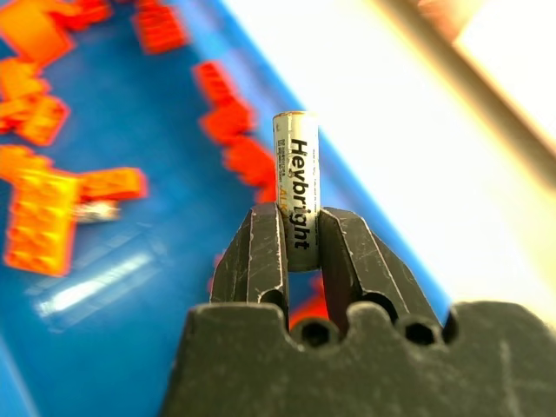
Question: What's the depth of the small silver-grey cylindrical battery located at (294,128) in this frame (inches)? Answer in a sentence.
Answer: That's 3.8 in.

Question: What's the depth to the orange brick located at (41,229) (inches)? Answer in a sentence.
Answer: It's 7.5 in away.

Question: Let's figure out how wide the small silver-grey cylindrical battery located at (294,128) is. Give it in inches. Tell me briefly.
Answer: 0.5 in

Question: Before I go further, how long is the small silver-grey cylindrical battery located at (294,128) (inches)? Tell me briefly.
Answer: Best guess, 1.8 in.

